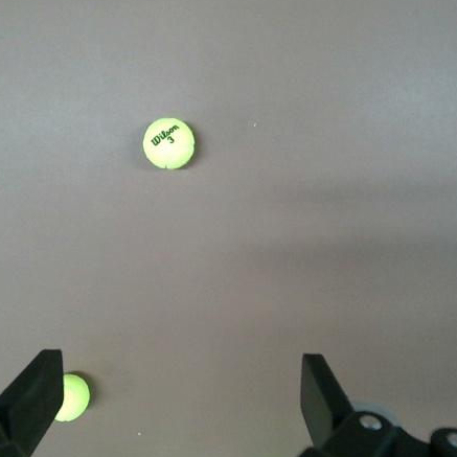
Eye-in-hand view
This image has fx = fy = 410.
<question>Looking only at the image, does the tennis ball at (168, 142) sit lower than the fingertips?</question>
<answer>No.</answer>
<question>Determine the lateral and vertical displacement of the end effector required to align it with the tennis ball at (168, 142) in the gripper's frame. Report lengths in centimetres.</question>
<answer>Left 4.1 cm, up 13.4 cm.</answer>
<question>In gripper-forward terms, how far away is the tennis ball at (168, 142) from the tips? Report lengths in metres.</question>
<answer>Around 0.373 m.</answer>
